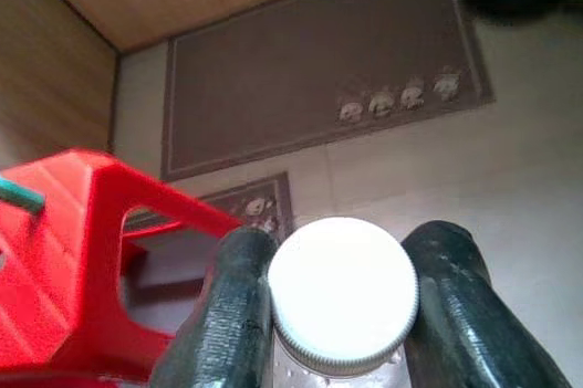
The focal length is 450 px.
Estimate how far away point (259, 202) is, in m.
0.953
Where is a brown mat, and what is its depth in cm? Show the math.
Position in the image: (322, 88)
Opposite edges: (165, 101), (472, 27)
Size in pixels = sqrt((472 - 165)^2 + (101 - 27)^2) = 316 px
Physical size ≈ 73.4 cm
Depth = focal length * physical size / size in pixels = 450 * 73.4 / 316 = 104.5 cm
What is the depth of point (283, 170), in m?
0.958
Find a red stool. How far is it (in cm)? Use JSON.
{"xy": [45, 254], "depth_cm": 52.2}
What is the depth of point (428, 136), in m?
0.882
